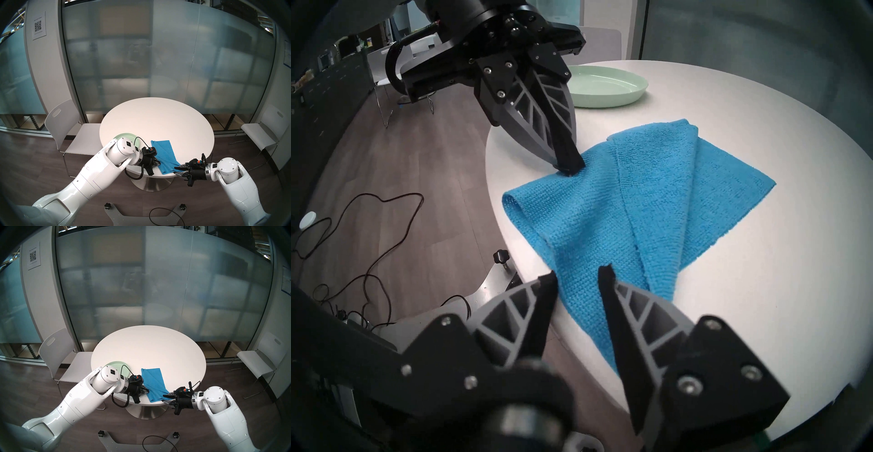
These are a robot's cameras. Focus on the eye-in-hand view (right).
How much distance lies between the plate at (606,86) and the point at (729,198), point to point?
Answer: approx. 295 millimeters
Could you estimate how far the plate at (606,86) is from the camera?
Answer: approx. 363 millimeters
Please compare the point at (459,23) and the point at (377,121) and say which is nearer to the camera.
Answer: the point at (459,23)
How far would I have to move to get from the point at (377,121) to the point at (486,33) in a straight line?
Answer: approx. 3203 millimeters
